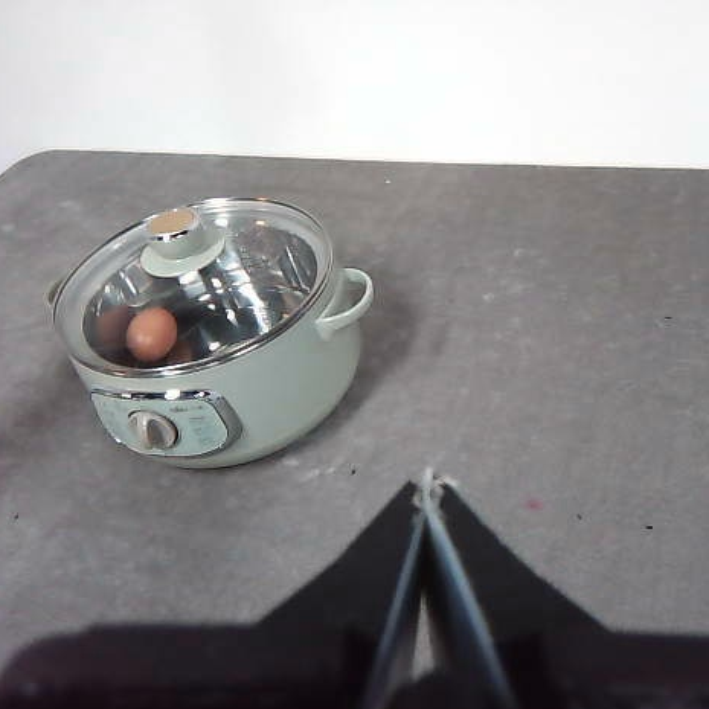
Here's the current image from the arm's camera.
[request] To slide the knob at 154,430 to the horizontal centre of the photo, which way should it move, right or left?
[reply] right
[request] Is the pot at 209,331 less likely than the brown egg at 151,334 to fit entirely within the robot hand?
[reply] yes
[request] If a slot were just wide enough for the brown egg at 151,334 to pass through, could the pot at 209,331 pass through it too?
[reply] no
